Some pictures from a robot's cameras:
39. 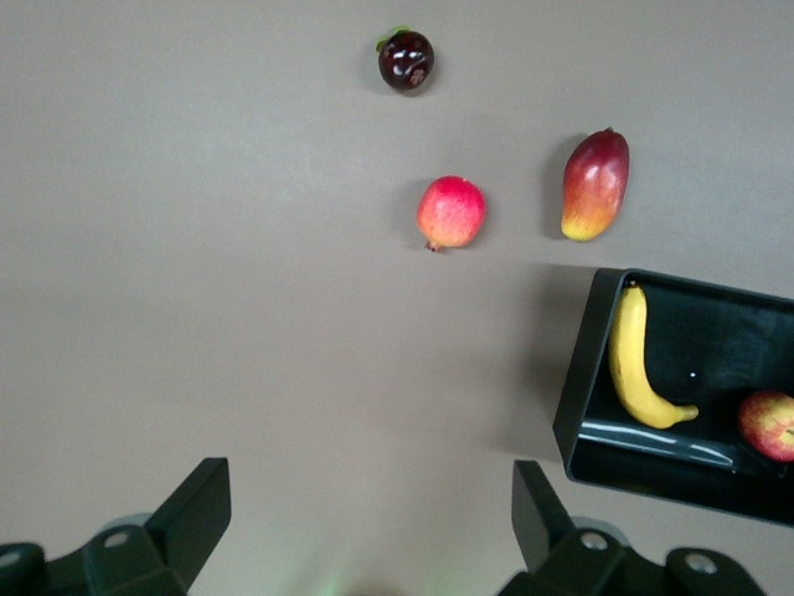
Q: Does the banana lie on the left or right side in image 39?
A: right
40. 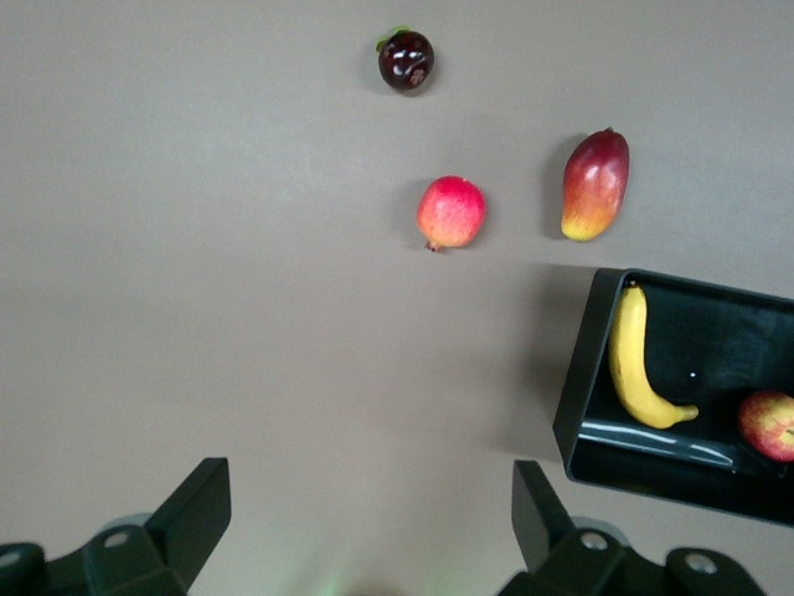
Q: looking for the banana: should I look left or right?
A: right
